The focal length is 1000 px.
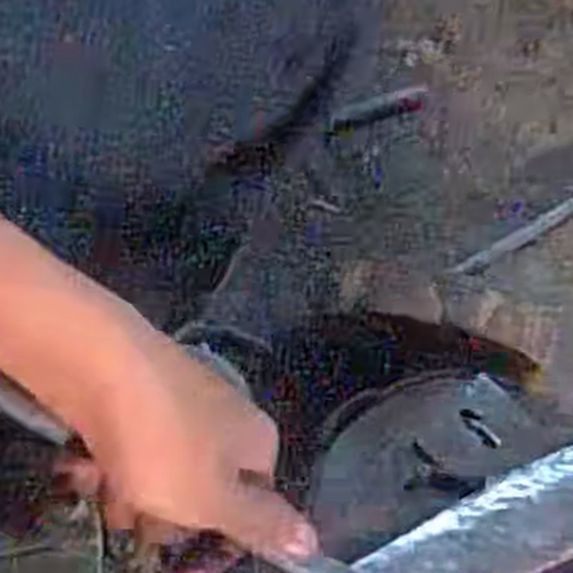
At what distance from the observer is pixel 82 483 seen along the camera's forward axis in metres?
0.388

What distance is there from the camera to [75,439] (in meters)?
0.376

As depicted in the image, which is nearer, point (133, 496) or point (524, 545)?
point (133, 496)

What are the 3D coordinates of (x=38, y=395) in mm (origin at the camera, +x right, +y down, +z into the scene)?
(-91, 40, 364)

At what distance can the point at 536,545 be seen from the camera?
0.462m

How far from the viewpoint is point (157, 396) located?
1.189 ft

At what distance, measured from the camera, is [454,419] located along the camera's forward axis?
0.638m

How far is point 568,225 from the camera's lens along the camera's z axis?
864mm

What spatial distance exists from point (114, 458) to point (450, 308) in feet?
1.131

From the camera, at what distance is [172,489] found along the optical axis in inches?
14.78

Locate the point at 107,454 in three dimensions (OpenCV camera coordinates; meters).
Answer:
(-0.066, 0.062, 0.370)

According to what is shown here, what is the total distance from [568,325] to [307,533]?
1.617 ft

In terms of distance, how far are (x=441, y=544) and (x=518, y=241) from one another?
454 millimetres

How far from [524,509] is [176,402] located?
189mm

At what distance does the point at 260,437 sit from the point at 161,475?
0.044 metres

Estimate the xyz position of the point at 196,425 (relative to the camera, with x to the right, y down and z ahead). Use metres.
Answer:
(-0.034, 0.052, 0.375)

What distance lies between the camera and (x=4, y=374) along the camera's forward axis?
1.178 feet

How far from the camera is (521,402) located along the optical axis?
0.644 meters
